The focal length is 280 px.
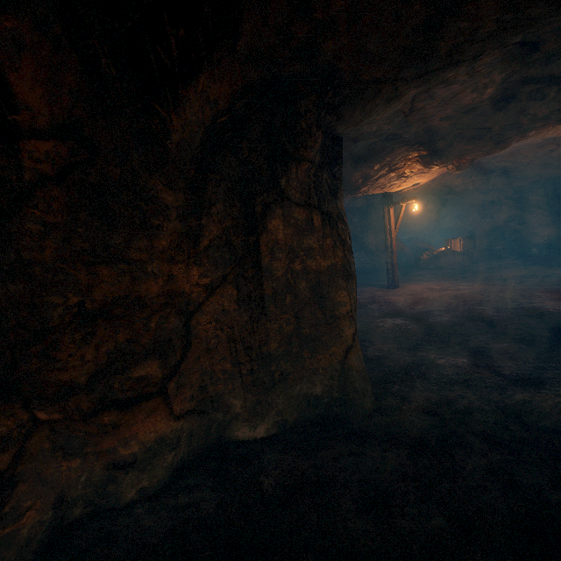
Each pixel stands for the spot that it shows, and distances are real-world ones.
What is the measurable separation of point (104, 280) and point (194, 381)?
1732 millimetres

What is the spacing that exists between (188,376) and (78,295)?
1616mm

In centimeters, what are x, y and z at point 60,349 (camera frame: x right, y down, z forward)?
(-187, 59, 239)

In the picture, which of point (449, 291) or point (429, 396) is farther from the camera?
point (449, 291)

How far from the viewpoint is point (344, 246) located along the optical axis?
4.79m

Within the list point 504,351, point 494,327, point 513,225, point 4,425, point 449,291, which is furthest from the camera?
point 513,225

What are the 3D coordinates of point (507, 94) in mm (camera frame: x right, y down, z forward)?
(4613, -3792, 5711)

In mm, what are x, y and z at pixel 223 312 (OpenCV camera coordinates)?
(-742, 420, 3684)

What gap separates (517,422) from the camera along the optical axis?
376cm

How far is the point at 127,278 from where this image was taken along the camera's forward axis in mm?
2697

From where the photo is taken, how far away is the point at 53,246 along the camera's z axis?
7.39 ft

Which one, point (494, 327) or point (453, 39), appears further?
point (494, 327)

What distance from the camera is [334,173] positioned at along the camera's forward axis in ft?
16.5

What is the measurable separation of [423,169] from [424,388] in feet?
29.0

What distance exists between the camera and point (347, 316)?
15.5 ft

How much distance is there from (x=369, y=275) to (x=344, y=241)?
15341mm

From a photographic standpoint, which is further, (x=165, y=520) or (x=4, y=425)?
(x=165, y=520)

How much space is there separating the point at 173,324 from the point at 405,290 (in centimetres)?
1190

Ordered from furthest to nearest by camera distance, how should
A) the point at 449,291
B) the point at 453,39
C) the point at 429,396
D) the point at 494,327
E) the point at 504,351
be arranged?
1. the point at 449,291
2. the point at 494,327
3. the point at 504,351
4. the point at 429,396
5. the point at 453,39

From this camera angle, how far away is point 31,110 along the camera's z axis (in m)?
1.91

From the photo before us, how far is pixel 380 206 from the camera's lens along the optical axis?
61.6 ft

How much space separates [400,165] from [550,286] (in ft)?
24.9

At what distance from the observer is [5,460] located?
2508 millimetres
